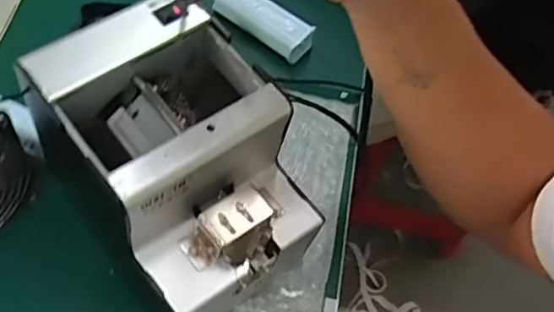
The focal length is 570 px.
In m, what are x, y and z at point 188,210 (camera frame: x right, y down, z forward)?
(-0.059, 0.036, 0.371)

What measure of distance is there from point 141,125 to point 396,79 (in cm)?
16.0

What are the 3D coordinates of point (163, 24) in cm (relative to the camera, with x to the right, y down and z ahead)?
(-7.4, -8.3, 37.0)

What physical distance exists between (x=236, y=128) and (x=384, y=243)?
0.972 metres

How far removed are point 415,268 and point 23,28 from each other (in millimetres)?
913

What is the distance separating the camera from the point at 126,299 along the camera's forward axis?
16.73 inches

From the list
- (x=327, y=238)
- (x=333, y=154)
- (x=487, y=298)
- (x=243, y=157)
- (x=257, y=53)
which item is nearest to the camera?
(x=243, y=157)

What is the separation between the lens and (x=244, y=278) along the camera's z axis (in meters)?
0.373

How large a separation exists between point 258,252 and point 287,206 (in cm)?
3.9

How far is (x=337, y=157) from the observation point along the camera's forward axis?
51.5 centimetres

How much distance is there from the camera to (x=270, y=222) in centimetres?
37.2

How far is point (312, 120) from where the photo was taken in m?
0.531

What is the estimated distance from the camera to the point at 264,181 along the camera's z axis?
0.398 metres

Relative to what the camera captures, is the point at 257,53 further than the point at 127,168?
Yes

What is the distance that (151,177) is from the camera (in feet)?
1.023

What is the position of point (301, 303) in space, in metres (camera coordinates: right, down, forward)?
(0.018, 0.115, 0.438)

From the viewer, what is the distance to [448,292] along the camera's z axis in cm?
122.6

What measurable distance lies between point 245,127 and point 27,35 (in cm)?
49.0

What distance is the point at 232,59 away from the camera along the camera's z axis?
0.377m

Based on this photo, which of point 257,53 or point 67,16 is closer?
point 257,53

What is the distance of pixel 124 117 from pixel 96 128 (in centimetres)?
4.0

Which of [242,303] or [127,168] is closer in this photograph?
[127,168]

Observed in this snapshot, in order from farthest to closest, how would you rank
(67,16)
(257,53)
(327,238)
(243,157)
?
(67,16) > (257,53) > (327,238) > (243,157)
